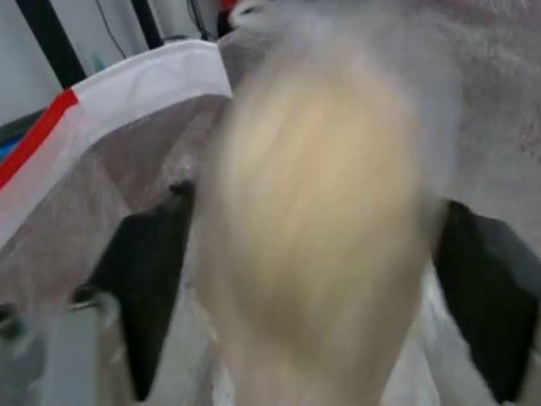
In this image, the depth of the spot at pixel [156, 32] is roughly 1.361 metres.
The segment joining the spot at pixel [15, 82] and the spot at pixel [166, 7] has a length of 1.005 metres.
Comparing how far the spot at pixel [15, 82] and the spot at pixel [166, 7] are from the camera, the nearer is the spot at pixel [15, 82].
